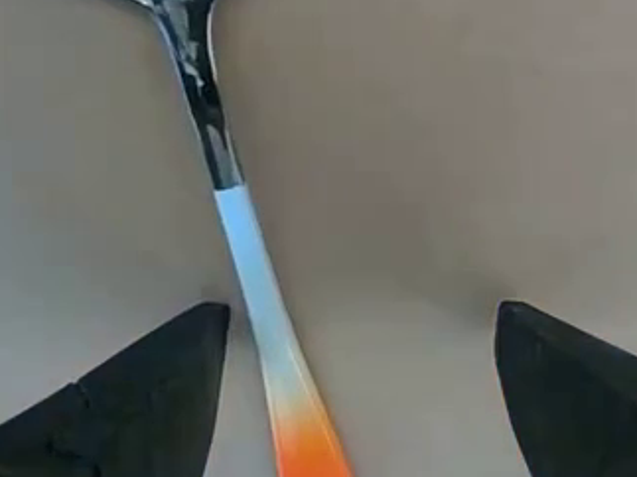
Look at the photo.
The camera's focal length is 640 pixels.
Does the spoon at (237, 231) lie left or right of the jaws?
Easy: left.

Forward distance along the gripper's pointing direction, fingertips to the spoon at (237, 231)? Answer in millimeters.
Still 7 millimeters.

